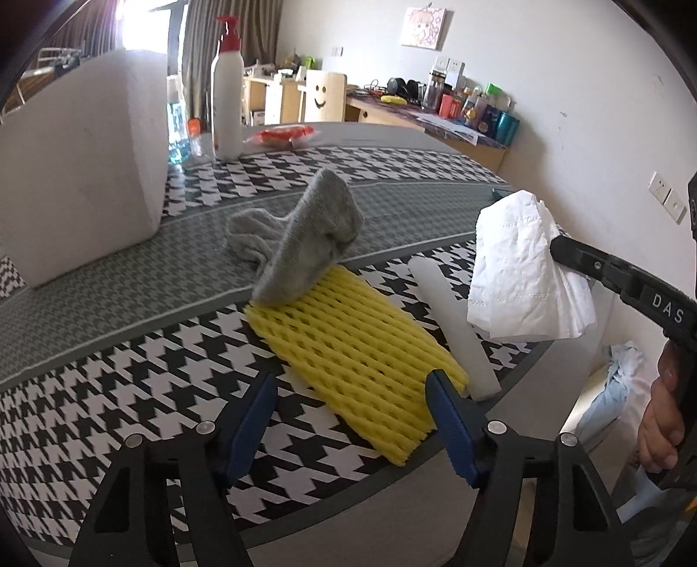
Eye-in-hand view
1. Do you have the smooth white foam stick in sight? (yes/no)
Yes
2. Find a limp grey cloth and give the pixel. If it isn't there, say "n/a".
(301,244)
